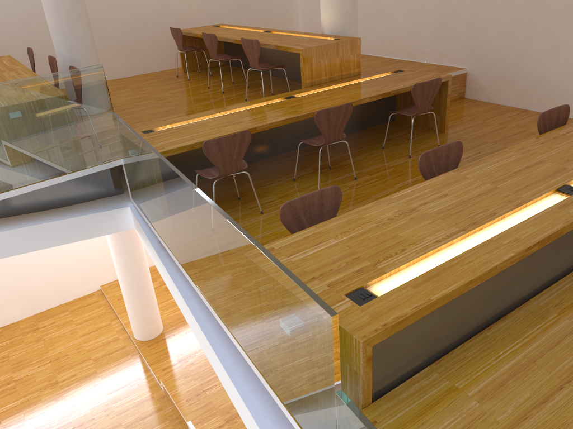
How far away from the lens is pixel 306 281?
1982mm

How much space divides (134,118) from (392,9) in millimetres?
4023

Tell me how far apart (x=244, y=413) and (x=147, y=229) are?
1890mm

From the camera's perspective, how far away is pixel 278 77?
666cm

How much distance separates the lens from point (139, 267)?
262 inches

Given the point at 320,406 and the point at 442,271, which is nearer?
the point at 320,406

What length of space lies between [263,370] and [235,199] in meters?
2.06

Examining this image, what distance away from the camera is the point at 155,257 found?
385 centimetres

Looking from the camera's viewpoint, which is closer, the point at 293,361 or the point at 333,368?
the point at 333,368

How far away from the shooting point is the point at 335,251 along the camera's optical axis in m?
2.17

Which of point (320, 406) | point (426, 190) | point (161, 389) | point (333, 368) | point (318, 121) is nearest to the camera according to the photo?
point (333, 368)

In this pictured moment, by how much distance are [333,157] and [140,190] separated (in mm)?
1943

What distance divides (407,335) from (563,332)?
0.75m

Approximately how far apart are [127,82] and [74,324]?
12.4 ft

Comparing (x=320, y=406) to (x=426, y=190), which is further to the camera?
(x=426, y=190)

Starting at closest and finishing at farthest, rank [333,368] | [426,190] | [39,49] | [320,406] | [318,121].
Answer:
[333,368]
[320,406]
[426,190]
[318,121]
[39,49]

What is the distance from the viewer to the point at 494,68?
5.99 metres

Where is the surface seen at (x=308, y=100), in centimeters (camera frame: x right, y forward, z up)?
(20, 453, 104)

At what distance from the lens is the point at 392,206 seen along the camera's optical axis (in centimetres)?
251

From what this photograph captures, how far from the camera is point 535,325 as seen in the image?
2.11 meters

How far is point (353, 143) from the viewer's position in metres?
5.20

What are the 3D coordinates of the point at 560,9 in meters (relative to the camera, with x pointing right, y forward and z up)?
(2.85, 5.16, 2.14)

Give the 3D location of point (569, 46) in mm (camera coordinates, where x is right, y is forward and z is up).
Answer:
(2965, 5201, 1768)
